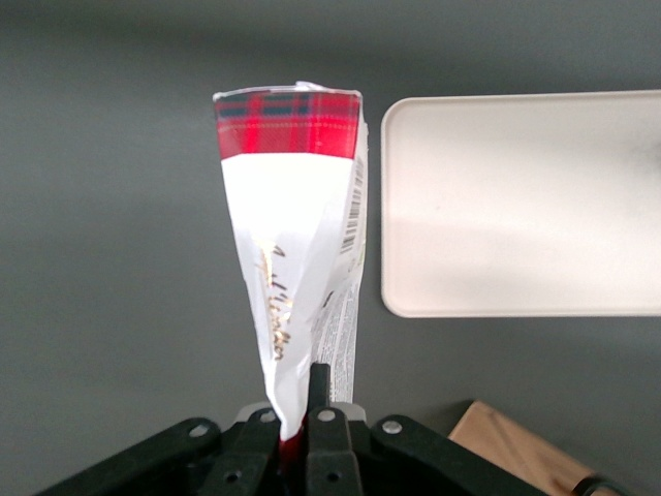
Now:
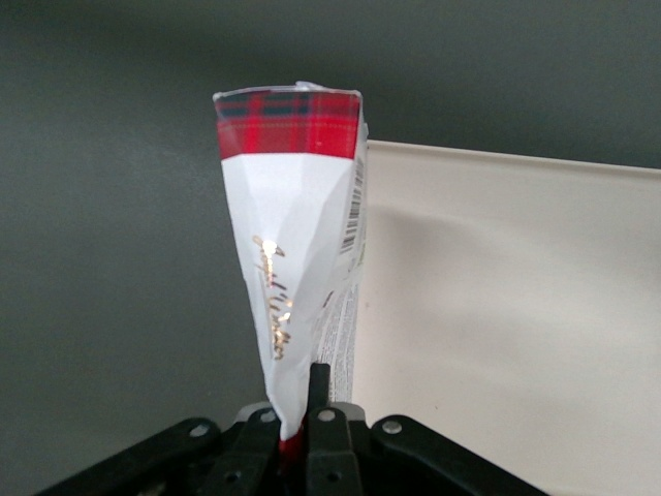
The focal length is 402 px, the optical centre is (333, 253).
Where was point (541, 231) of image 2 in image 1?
[549, 144]
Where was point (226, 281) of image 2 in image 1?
hidden
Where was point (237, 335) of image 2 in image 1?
hidden
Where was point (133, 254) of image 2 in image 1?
hidden
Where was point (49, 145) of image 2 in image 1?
[204, 130]
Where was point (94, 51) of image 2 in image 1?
[227, 59]
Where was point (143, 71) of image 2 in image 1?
[264, 69]
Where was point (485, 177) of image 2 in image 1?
[509, 112]
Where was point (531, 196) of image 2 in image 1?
[540, 121]
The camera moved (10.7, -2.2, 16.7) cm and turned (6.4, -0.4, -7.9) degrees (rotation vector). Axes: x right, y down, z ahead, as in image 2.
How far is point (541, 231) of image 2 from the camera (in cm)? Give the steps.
In image 1: (549, 144)
Lens distortion: small
With the camera's turn undone = (549, 144) rotated by (-6.4, 0.4, 7.9) degrees = (558, 221)
Parallax in x = 558 − 541 = 17 px
Pixels from centre = 558 − 333 = 225 px
Depth = (focal length × move right − pixels from centre × move ahead) / parallax = (402 × 10.7 − 225 × 16.7) / 17 = (4301.4 − 3757.5) / 17 = 543.9 / 17 = 32.0 cm
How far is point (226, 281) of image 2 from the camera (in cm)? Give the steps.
In image 1: hidden, so can't triangulate
Depth by eye ≈ 33.5 cm
